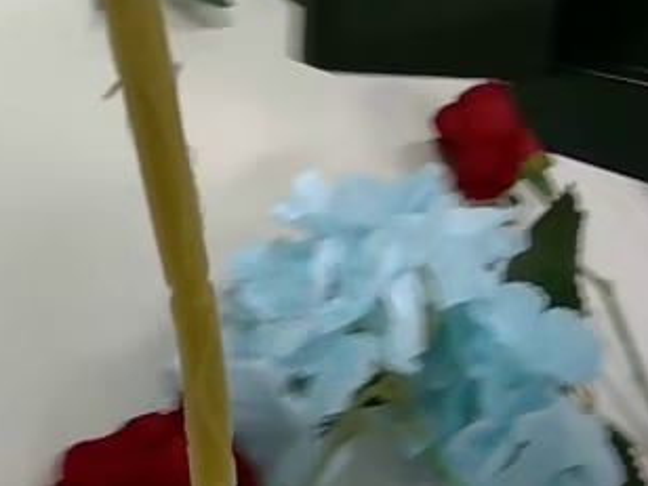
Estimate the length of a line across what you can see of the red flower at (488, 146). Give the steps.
True size ≈ 6.4 cm
Edges: (460, 97), (511, 186)
Apparent size = √((511 − 460)² + (186 − 97)²) = 103 px
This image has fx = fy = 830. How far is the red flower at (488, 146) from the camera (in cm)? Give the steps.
Distance = focal length × true size ÷ apparent size = 830 × 6.4 ÷ 103 = 51.6 cm
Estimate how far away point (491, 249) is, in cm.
34.6
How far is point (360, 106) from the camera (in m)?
0.541
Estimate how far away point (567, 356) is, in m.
0.351
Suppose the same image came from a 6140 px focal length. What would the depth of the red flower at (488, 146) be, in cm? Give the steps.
Distance = focal length × true size ÷ apparent size = 6140 × 6.4 ÷ 103 = 381.5 cm
